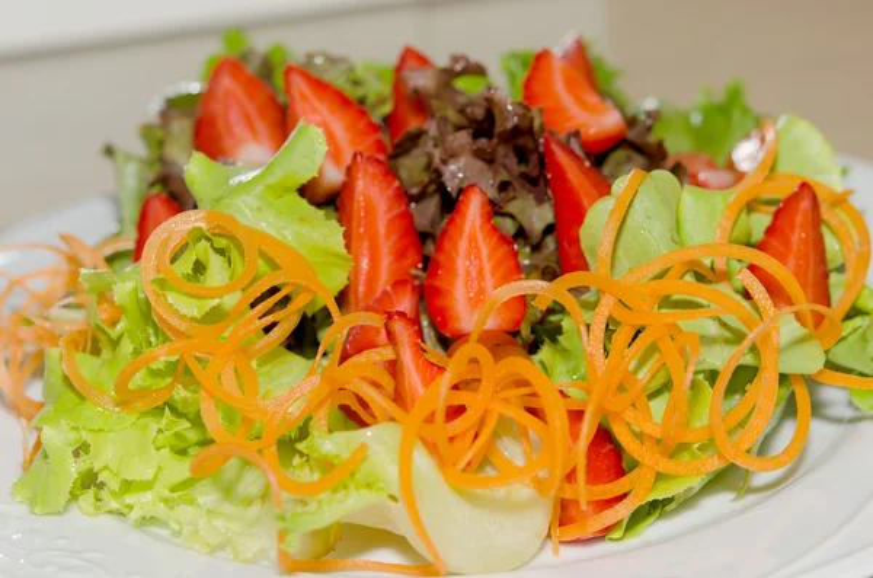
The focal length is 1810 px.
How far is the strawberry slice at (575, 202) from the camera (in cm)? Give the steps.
Endpoints: (550, 132), (570, 272)
Actual size ≈ 3.1 cm
Size in the image = sqrt((570 - 550)^2 + (272 - 132)^2) = 141 px
Depth = focal length * actual size / size in the image = 1810 * 3.1 / 141 = 39.8 cm
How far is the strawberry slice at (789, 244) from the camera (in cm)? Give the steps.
Endpoints: (803, 181), (818, 305)
Actual size ≈ 2.6 cm
Size in the image = sqrt((818 - 803)^2 + (305 - 181)^2) = 125 px
Depth = focal length * actual size / size in the image = 1810 * 2.6 / 125 = 37.6 cm
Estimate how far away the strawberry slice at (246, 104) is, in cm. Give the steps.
Endpoints: (236, 58), (236, 163)
Actual size ≈ 2.5 cm
Size in the image = 163 - 58 = 105 px
Depth = focal length * actual size / size in the image = 1810 * 2.5 / 105 = 43.1 cm
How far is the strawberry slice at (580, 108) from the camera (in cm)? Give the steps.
Endpoints: (533, 58), (620, 140)
Actual size ≈ 2.8 cm
Size in the image = sqrt((620 - 533)^2 + (140 - 58)^2) = 120 px
Depth = focal length * actual size / size in the image = 1810 * 2.8 / 120 = 42.2 cm
